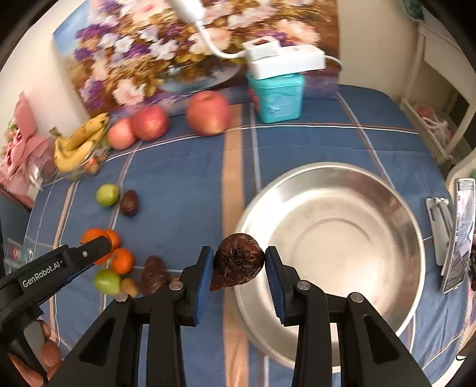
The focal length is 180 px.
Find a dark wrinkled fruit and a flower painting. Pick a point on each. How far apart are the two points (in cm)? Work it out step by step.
Dark wrinkled fruit: at (238, 260), depth ≈ 11.0 cm
Flower painting: at (137, 70), depth ≈ 24.5 cm
Difference across the image ≈ 35.4 cm
Depth difference = 24.5 - 11.0 = 13.5 cm
Distance = sqrt(difference across the image^2 + depth difference^2) = sqrt(35.4^2 + 13.5^2) = 37.9 cm
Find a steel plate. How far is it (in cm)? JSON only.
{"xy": [334, 222], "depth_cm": 19.2}
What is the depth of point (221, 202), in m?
0.22
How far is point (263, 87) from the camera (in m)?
0.22
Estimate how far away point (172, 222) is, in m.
0.23
